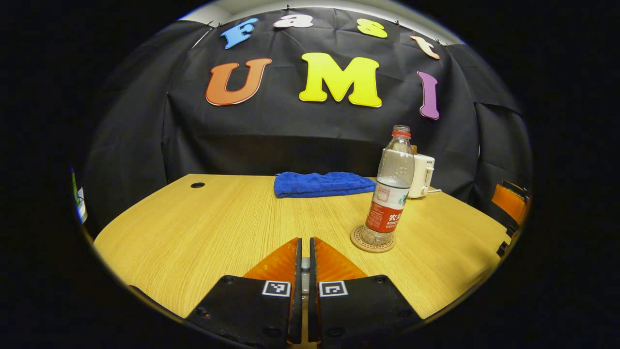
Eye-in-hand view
Question: The round woven coaster at pixel x=359, y=241 further away than pixel x=365, y=141? Return a boolean.
Answer: False

Question: I want to know how far the light wooden tabletop at pixel x=203, y=228 is from the camera. Answer in inches. A rough figure will do.
Answer: It's about 9 in away.

Question: For this photo, is pixel x=349, y=246 or pixel x=269, y=126 closer to the camera?
Answer: Closer: pixel x=349, y=246

